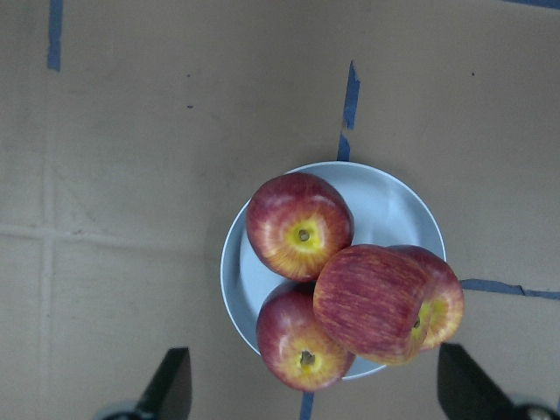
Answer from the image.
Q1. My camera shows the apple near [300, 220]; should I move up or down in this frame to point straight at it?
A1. Up from the camera's view.

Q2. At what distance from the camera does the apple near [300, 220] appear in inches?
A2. I'd estimate 10.6 in.

